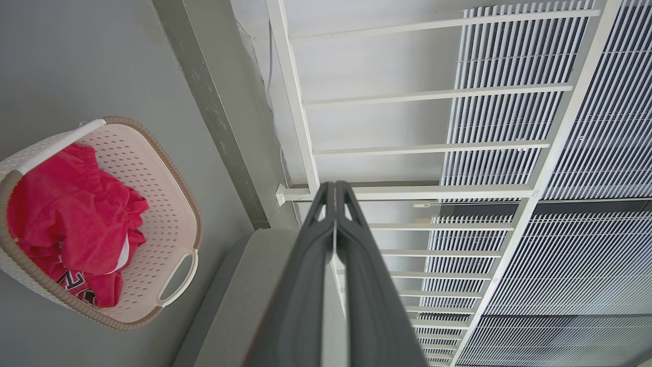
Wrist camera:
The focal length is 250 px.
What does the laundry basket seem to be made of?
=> It seems to be made of molded plastic with small holes in it.
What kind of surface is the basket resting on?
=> a plain grey floor
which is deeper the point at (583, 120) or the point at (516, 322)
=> point at (516, 322)
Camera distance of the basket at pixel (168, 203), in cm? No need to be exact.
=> 46
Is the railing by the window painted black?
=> No, it's white.
